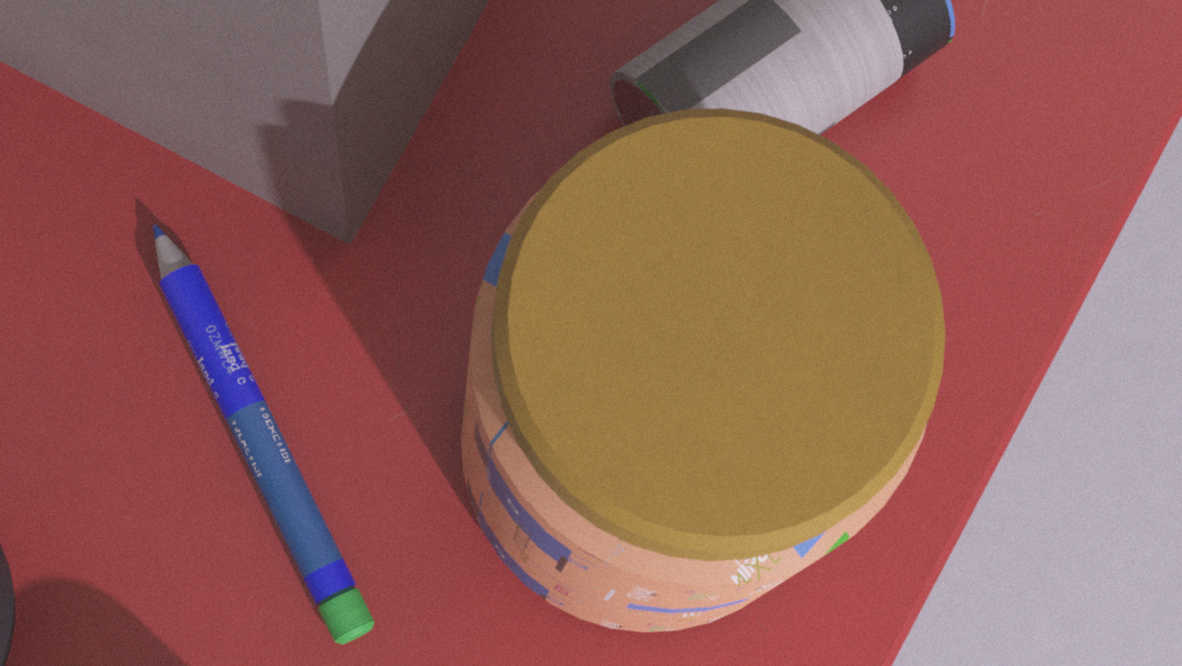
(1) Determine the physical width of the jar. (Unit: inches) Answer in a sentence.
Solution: Width-wise, the jar comes in at 2.8 inches.
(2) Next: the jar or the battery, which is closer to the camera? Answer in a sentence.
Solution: Between the jar and the battery, the lens is nearest to the jar.
